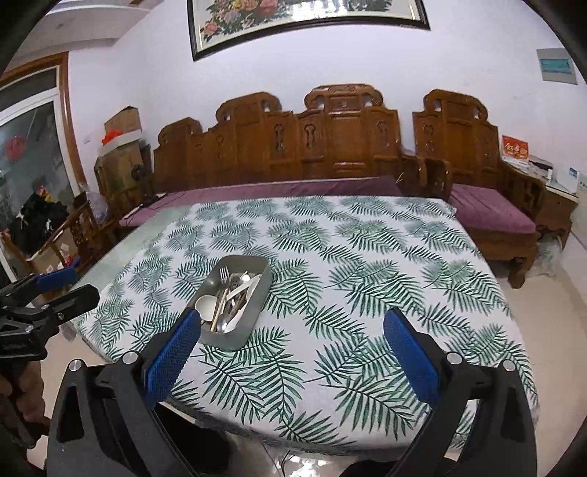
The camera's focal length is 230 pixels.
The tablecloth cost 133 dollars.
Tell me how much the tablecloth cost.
The tablecloth cost 133 dollars.
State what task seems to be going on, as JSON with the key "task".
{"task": "handling utensils in a container on a table"}
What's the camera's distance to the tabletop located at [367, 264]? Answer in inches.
19.8in
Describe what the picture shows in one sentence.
A gray container of utensils sits on a table covered with a leaf-patterned cloth, with black and blue gripper jaws in the foreground and carved wooden benches along the wall behind.
